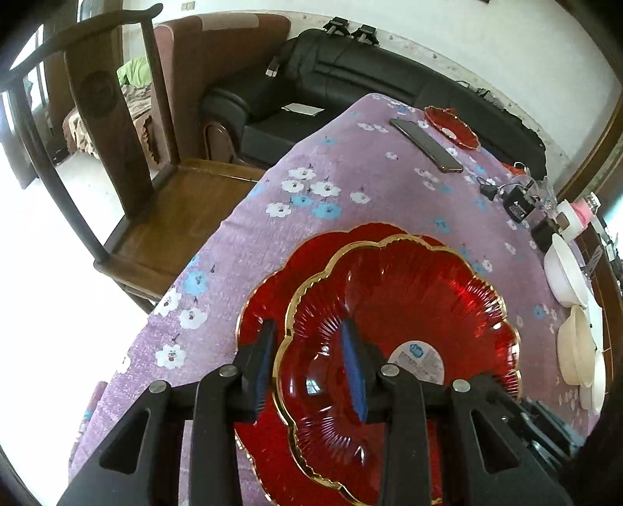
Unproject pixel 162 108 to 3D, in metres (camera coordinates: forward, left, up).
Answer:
(0.440, 0.388, 0.401)

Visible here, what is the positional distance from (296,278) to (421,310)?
89 millimetres

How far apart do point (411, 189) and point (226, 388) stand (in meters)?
0.28

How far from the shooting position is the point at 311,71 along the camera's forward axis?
3.505 feet

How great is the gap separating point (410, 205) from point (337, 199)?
3.70 inches

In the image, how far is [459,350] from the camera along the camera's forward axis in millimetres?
136

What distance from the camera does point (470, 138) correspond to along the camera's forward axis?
450mm

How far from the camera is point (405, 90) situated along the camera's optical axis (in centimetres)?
101.8

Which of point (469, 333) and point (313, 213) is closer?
point (469, 333)

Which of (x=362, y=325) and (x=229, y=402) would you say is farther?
(x=362, y=325)

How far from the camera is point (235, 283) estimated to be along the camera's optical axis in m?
0.16

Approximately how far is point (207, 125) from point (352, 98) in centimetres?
80.9

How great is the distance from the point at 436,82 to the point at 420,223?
1350 millimetres

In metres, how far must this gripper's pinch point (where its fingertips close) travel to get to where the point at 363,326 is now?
0.03

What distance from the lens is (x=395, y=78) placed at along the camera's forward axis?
993 millimetres

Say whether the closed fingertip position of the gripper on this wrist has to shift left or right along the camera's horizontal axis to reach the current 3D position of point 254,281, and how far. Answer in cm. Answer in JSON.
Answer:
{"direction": "left", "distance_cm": 3.9}

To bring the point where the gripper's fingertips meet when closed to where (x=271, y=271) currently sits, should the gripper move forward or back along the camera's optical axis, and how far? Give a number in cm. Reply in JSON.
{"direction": "forward", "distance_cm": 3.9}

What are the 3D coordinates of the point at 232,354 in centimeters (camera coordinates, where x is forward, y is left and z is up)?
(13.4, 4.8, -5.7)

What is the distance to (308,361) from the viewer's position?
0.369ft

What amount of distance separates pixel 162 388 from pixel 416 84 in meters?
1.54

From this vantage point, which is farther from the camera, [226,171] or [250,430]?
[226,171]

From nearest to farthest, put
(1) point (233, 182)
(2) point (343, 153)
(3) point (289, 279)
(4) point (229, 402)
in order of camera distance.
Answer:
1. (4) point (229, 402)
2. (3) point (289, 279)
3. (2) point (343, 153)
4. (1) point (233, 182)

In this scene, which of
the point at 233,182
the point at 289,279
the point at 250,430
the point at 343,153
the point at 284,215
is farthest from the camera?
the point at 233,182

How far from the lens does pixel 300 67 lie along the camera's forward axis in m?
1.06

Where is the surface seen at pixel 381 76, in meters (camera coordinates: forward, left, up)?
(1.006, -0.397, 1.050)

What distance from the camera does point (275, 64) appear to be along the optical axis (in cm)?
102.4

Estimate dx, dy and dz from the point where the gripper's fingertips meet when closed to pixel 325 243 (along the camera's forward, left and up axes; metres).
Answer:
(0.012, -0.009, 0.046)
